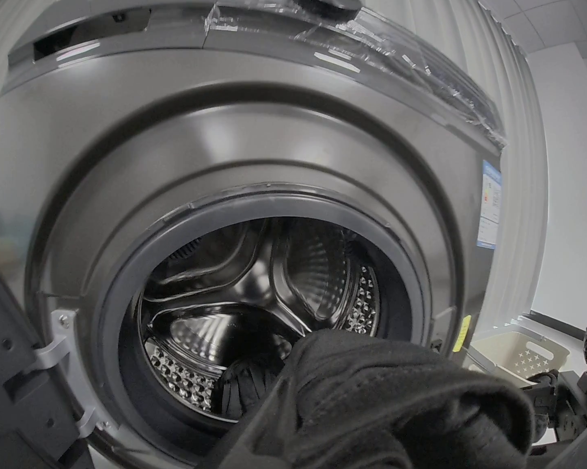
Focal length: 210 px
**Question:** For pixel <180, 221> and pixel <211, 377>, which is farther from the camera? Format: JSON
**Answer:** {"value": "pixel <211, 377>"}

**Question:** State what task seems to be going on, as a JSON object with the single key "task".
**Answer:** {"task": "moving dark laundry into or out of a front-loading washing machine"}

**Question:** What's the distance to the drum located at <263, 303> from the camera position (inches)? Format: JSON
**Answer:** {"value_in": 17.2}

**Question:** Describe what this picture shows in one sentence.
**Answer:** A wide-angle close-up shows an open grey front-loading washing machine with dark fabric at its opening, a pale curtain behind it and a light-coloured basket off to the right.

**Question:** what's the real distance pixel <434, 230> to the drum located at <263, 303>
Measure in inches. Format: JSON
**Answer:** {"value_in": 14.1}

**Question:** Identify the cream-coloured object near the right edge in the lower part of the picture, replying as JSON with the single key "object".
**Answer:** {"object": "basket with holes in its side"}

